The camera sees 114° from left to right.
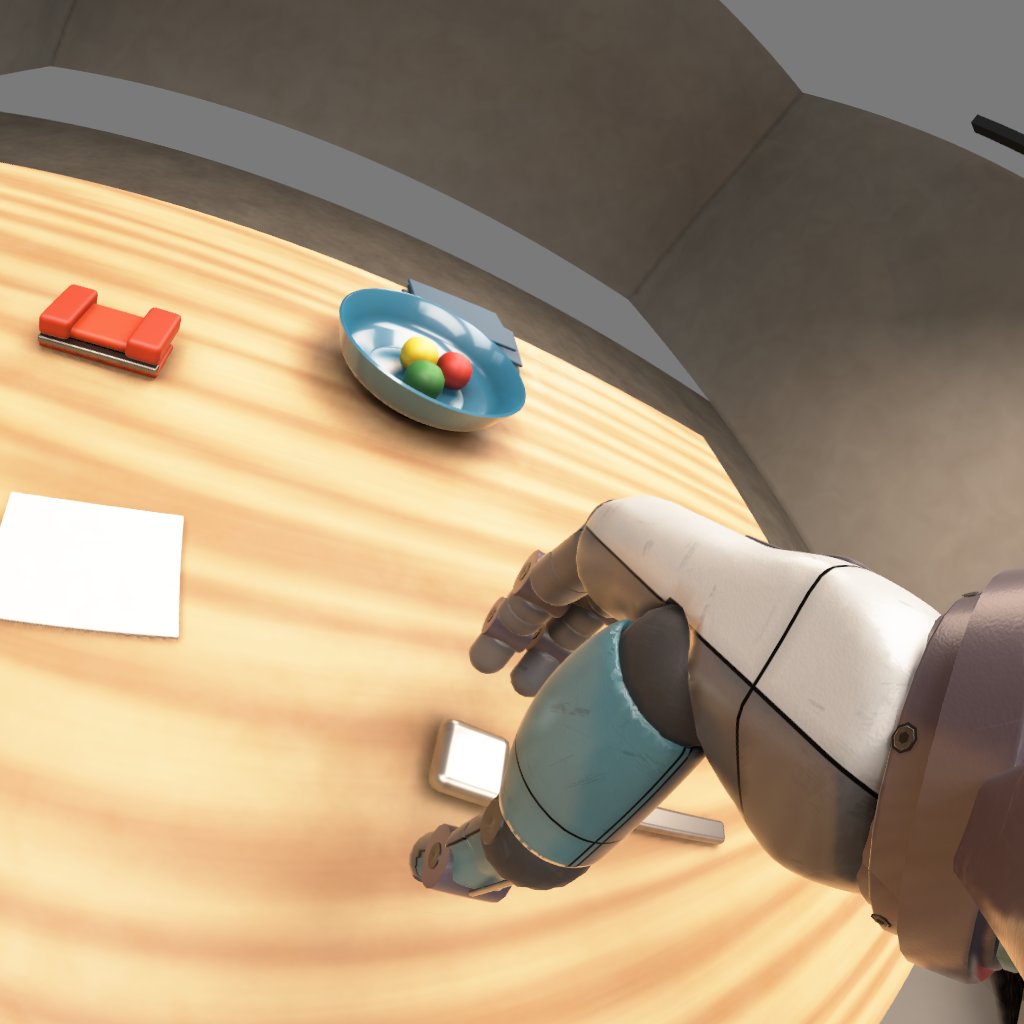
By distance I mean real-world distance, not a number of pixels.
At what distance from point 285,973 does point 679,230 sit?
7269mm

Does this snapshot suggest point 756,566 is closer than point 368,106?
Yes

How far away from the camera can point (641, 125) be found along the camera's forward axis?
467.7cm

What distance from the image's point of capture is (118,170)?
1.747 metres

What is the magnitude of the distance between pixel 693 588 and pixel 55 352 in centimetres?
37.9

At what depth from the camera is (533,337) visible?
10.119 ft

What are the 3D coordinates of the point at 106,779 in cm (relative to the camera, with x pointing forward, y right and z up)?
(13.5, -15.6, -10.3)

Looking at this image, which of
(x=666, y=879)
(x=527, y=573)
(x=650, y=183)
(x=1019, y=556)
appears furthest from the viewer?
(x=650, y=183)

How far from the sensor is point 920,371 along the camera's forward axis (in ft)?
10.216

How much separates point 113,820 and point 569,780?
17.7cm

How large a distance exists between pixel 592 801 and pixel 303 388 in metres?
0.348

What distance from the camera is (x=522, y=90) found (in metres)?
4.220

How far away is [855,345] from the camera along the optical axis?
366.8cm

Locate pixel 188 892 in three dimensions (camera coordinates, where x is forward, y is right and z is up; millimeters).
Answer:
(127, -121, -142)

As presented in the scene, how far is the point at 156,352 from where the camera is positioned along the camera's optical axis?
0.257m

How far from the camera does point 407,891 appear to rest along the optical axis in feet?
0.576

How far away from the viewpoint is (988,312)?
2.584 metres

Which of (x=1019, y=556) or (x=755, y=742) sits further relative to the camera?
(x=1019, y=556)

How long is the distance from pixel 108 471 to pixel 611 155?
6.455 meters

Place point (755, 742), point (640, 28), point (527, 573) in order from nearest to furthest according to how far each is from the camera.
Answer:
point (755, 742) < point (527, 573) < point (640, 28)

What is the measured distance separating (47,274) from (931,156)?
613.8 cm

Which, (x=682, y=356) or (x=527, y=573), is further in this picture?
(x=682, y=356)

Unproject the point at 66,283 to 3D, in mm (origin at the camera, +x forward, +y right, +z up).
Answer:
(265, -348, 178)
